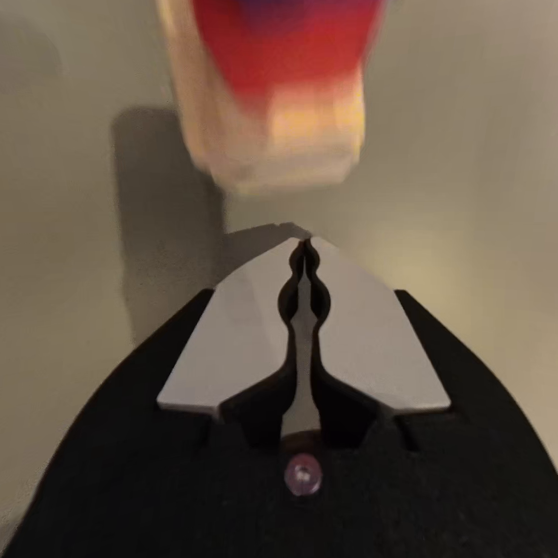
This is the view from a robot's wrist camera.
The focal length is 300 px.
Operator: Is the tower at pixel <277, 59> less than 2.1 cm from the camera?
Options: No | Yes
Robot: No
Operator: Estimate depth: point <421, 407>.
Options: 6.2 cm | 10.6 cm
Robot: 6.2 cm
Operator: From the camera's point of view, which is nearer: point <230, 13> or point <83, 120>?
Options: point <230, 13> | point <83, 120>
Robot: point <230, 13>
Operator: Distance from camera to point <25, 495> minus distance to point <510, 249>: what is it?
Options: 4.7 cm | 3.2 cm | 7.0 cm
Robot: 4.7 cm
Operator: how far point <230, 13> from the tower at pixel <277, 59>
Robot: 1.0 cm
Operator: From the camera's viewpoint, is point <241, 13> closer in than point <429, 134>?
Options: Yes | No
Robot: Yes
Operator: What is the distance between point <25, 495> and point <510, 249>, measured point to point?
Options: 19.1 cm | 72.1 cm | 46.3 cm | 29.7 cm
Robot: 29.7 cm
